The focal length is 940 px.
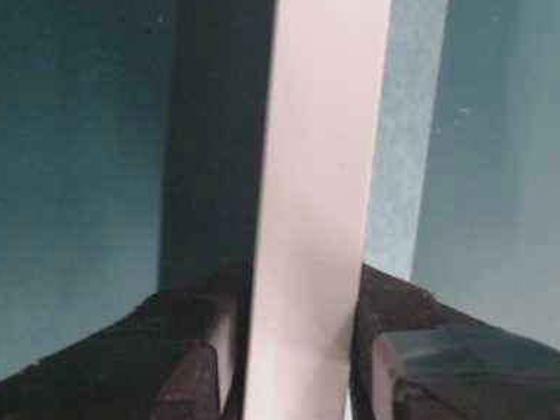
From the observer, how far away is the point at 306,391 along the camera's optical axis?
135 millimetres

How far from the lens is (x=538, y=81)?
17.0cm

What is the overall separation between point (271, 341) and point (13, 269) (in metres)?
0.066

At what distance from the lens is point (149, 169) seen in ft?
0.567

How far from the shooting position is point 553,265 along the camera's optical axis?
17.9cm

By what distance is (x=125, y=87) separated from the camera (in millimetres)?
169

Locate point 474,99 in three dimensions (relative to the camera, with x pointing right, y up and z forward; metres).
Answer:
(0.035, 0.020, 0.170)

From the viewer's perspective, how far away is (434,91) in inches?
6.68

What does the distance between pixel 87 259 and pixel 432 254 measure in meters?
0.065

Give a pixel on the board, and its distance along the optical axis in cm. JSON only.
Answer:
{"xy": [328, 113], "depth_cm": 12.6}

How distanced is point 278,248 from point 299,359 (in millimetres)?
17

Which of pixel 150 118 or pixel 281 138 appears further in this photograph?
pixel 150 118

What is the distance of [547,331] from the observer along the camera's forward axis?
0.596 ft

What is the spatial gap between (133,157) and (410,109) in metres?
0.051

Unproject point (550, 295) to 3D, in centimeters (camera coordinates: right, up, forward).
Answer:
(5.2, -1.7, 18.0)

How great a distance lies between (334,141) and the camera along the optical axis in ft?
0.415

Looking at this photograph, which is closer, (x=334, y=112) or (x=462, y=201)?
(x=334, y=112)

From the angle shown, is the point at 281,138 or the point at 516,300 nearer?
the point at 281,138
